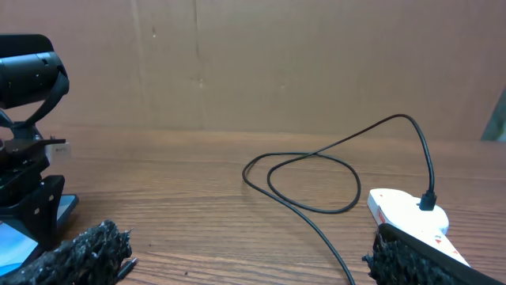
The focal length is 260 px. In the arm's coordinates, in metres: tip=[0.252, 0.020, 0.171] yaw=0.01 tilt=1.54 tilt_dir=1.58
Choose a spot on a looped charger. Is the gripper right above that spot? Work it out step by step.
Looped charger: at (316, 182)
Going straight down, the gripper lands: below the image
Offset right in the image ≈ 0.113 m
Offset up in the image ≈ 0.297 m
Image right, in the arm's axes = (cos(yaw), sin(yaw)) = (cos(0.01), sin(0.01)) = (1.000, 0.010)
Image up, in the arm's axes = (-sin(yaw), cos(yaw)) = (-0.010, 1.000)
Move = offset right × image right + offset up × image up = 0.113 × (1.000, 0.010) + 0.297 × (-0.010, 1.000) = (0.110, 0.298) m
Target = tip + move = (0.252, 0.020) + (0.110, 0.298) = (0.362, 0.318) m
Distance to move = √(0.110² + 0.298²) = 0.318 m
Lined up (within 0.02 m)? 0.318 ≥ 0.02, so no
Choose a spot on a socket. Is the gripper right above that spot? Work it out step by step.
Socket: at (403, 209)
Going straight down, the gripper lands: below the image
Offset right in the image ≈ 0.199 m
Offset up in the image ≈ 0.190 m
Image right, in the arm's axes = (cos(yaw), sin(yaw)) = (cos(0.01), sin(0.01)) = (1.000, 0.010)
Image up, in the arm's axes = (-sin(yaw), cos(yaw)) = (-0.010, 1.000)
Move = offset right × image right + offset up × image up = 0.199 × (1.000, 0.010) + 0.190 × (-0.010, 1.000) = (0.197, 0.192) m
Target = tip + move = (0.252, 0.020) + (0.197, 0.192) = (0.449, 0.212) m
Distance to move = √(0.197² + 0.192²) = 0.275 m
Lined up (within 0.02 m)? 0.275 ≥ 0.02, so no
